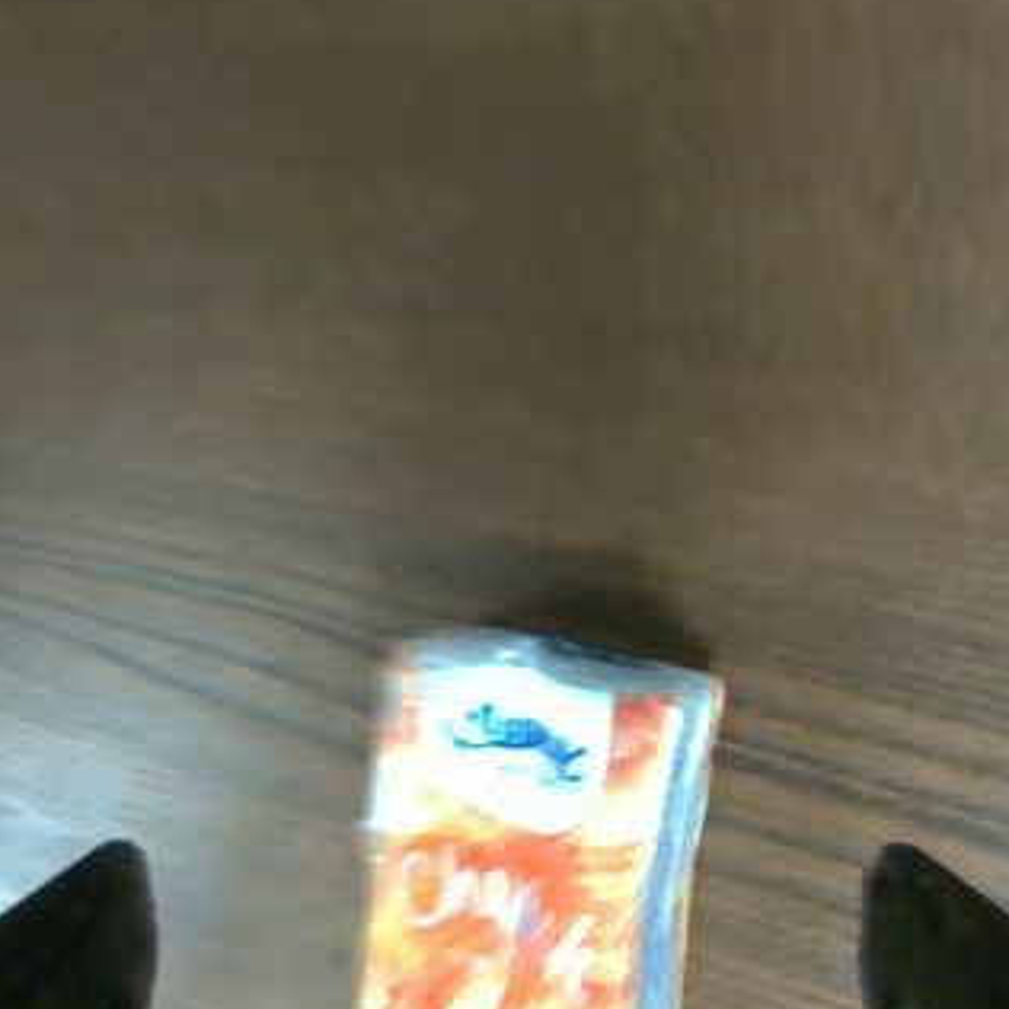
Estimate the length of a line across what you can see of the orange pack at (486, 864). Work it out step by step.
Actual size ≈ 5.4 cm
Endpoints: (368, 850), (685, 889)
Size in pixels = √((685 − 368)² + (889 − 850)²) = 319 px
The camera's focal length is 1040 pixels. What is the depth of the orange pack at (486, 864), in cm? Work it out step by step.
Distance = focal length × actual size ÷ size in pixels = 1040 × 5.4 ÷ 319 = 17.6 cm
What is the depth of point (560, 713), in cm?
16.2
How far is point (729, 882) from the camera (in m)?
0.181
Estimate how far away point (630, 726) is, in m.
0.159
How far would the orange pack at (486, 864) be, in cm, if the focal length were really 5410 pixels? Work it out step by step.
Distance = focal length × actual size ÷ size in pixels = 5410 × 5.4 ÷ 319 = 91.6 cm
